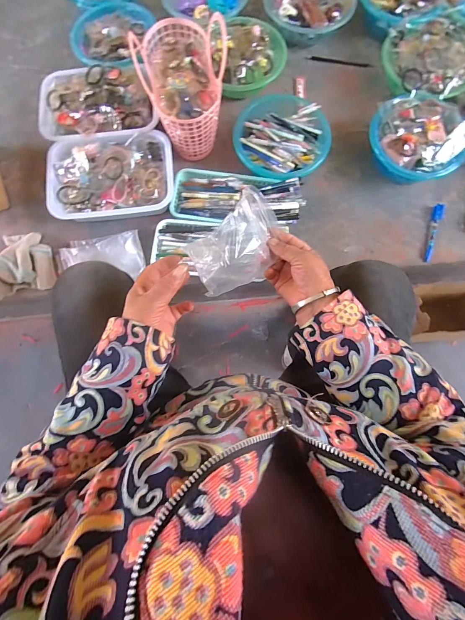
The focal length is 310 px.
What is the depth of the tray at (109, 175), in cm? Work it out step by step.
Edges: (45, 184), (174, 170)
Physical span across the line of sight: about 31.2 cm
Span in the image = sqrt((174 - 45)^2 + (184 - 170)^2) = 130 px
Distance from the camera = focal length * physical span / span in the image = 310 * 31.2 / 130 = 74.4 cm
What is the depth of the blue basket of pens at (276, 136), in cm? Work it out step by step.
Edges: (232, 136), (332, 136)
Physical span across the line of sight: about 24.7 cm
Span in the image = 332 - 232 = 100 px
Distance from the camera = focal length * physical span / span in the image = 310 * 24.7 / 100 = 76.6 cm
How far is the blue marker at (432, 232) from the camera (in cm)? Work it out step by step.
Edges: (440, 202), (425, 263)
Physical span across the line of sight: about 15.0 cm
Span in the image = sqrt((440 - 425)^2 + (263 - 202)^2) = 63 px
Distance from the camera = focal length * physical span / span in the image = 310 * 15.0 / 63 = 73.8 cm
